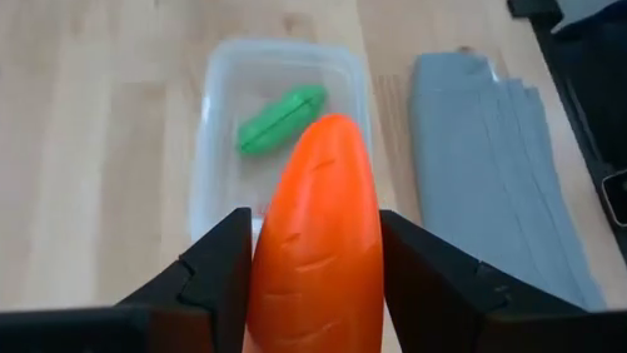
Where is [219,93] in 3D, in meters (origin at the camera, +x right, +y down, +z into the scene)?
(-0.082, -0.073, 0.346)

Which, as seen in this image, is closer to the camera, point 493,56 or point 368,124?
point 368,124

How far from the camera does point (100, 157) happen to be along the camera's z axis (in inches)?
12.26

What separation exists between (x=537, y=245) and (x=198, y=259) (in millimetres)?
317

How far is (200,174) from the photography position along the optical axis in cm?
31.9

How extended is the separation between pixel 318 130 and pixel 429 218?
245 millimetres

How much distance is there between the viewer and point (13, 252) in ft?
0.910

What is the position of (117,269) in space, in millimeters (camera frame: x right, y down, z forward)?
(-142, 67, 285)

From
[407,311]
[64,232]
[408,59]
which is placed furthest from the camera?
[408,59]

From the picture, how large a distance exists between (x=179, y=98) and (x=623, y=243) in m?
0.388

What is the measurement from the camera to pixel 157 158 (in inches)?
12.53

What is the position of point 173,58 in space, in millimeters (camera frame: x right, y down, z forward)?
(-126, -106, 352)

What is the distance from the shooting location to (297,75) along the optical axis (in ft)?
1.193

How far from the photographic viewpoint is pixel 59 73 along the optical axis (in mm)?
331

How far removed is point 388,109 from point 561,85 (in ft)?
0.585

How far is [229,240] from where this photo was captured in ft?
0.278

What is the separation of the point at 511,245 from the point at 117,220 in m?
0.301

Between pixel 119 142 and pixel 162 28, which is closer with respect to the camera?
pixel 119 142

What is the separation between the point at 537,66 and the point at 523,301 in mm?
412

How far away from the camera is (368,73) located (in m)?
0.377

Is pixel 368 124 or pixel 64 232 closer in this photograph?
pixel 64 232

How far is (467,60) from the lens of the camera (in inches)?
14.57

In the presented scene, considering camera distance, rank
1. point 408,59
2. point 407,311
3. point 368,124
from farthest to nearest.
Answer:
point 408,59
point 368,124
point 407,311
